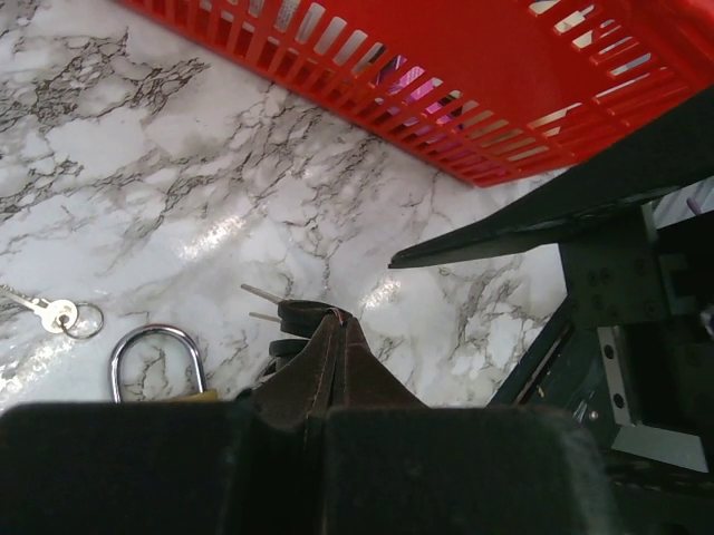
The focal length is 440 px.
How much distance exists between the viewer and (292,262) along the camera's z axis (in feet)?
1.114

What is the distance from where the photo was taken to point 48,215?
0.880 feet

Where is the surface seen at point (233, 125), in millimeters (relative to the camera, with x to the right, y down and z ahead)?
(-97, -113, 334)

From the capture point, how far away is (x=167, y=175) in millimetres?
306

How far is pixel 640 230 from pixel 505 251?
0.158 ft

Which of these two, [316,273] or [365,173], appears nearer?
[316,273]

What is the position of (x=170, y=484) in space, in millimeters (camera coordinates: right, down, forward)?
(-13, 15, 30)

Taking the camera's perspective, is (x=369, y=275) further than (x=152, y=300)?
Yes

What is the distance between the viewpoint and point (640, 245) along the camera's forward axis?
15.1cm

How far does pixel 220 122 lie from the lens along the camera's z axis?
32.9cm

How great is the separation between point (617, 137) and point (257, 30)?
256mm

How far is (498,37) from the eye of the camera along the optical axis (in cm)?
24.2

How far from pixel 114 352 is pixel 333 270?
0.540 feet

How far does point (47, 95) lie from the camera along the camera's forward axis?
0.912 ft

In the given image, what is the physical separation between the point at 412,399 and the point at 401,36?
0.804ft

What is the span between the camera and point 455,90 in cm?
30.9

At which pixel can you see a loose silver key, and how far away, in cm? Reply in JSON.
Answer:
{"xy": [51, 314], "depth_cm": 26.1}
